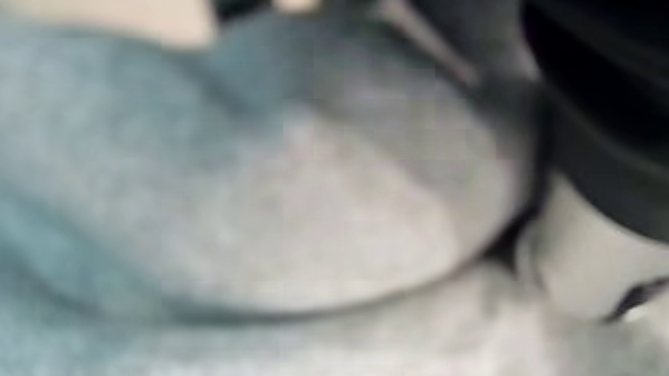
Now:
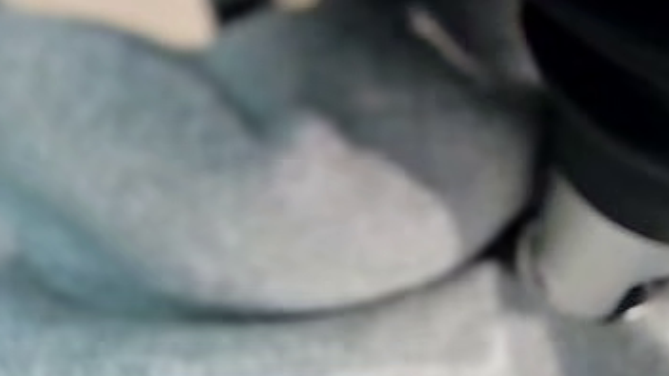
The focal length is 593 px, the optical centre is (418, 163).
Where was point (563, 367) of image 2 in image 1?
[558, 360]
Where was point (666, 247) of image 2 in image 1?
on the gripper
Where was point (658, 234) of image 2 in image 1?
on the gripper
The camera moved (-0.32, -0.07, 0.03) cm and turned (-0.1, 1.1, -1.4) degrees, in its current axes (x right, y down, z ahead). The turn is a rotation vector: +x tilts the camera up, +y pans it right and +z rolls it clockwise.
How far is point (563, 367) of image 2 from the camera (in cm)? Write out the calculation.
Match in image 1: (558, 360)
Lens distortion: small
Corrected for the turn = (558, 360) rotated by (0.1, -1.1, 1.4) degrees = (541, 361)
Parallax in x = 541 - 563 = -22 px
Pixels from centre = 541 - 418 = 123 px
Depth = (focal length × move right - pixels from centre × move ahead) / parallax = (593 × (-0.32) - 123 × 0.03) / (-22) = (-189.76 - 3.69) / (-22) = -193.45 / (-22) = 8.8 cm
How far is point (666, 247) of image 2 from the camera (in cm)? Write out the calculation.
Match in image 1: it moves with the camera, so can't triangulate
Depth ≈ 7.1 cm
